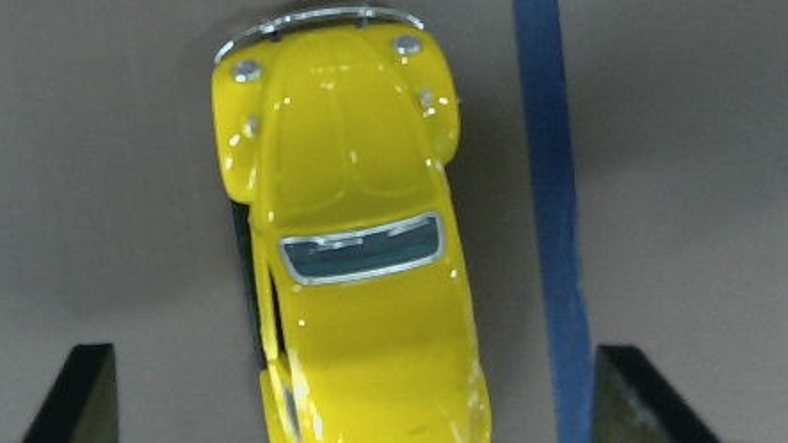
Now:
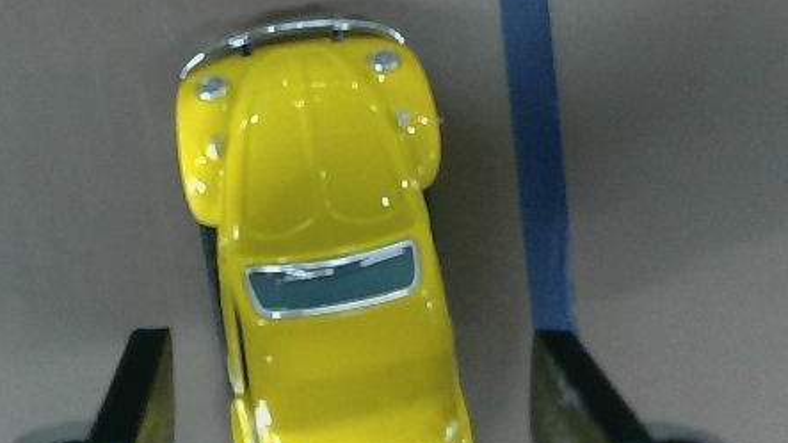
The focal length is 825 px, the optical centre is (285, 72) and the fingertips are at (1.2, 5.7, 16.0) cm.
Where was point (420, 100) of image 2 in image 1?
[441, 82]
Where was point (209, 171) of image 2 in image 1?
[243, 149]
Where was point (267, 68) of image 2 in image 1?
[298, 52]
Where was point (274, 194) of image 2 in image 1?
[307, 169]
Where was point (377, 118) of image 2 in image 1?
[402, 98]
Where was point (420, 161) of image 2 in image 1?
[441, 138]
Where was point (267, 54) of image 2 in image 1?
[297, 39]
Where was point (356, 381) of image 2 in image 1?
[384, 343]
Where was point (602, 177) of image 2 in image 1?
[608, 156]
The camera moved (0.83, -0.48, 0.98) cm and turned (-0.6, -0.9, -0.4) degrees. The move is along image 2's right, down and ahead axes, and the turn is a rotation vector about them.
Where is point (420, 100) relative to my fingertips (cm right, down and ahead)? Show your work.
In image 1: (441, 82)
Lens distortion: small
Without the rotation = (441, 82) rotated by (0.6, 0.9, 0.4) degrees = (454, 75)
Shift in x = 454 - 420 = 34 px
Pixels from centre = 454 - 285 = 169 px
Depth = (focal length * move right - pixels from centre * move ahead) / shift = (825 * 0.83 - 169 * 0.98) / 34 = (684.75 - 165.62) / 34 = 519.13 / 34 = 15.3 cm
Right of the camera = (x - centre x) * depth / focal length = (420 - 285) * 15.3 / 825 = 2.5 cm
Down from the camera = (y - centre y) * depth / focal length = (100 - 72) * 15.3 / 825 = 0.5 cm
Offset = (right, down, depth) - fingertips = (2.5, 0.5, 15.3) - (1.2, 5.7, 16.0) = (1.3, -5.2, -0.7) cm
Would closing now pinch that exact spot? no
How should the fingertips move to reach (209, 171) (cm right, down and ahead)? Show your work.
In image 1: (243, 149)
Lens distortion: small
Without the rotation = (243, 149) rotated by (0.6, 0.9, 0.4) degrees = (256, 140)
Shift in x = 256 - 209 = 47 px
Pixels from centre = 256 - 285 = -29 px
Depth = (focal length * move right - pixels from centre * move ahead) / shift = (825 * 0.83 - (-29) * 0.98) / 47 = (684.75 - (-28.42)) / 47 = 713.17 / 47 = 15.2 cm
Right of the camera = (x - centre x) * depth / focal length = (209 - 285) * 15.2 / 825 = -1.4 cm
Down from the camera = (y - centre y) * depth / focal length = (171 - 72) * 15.2 / 825 = 1.8 cm
Offset = (right, down, depth) - fingertips = (-1.4, 1.8, 15.2) - (1.2, 5.7, 16.0) = (-2.6, -3.9, -0.8) cm
Would closing now pinch that exact spot? no
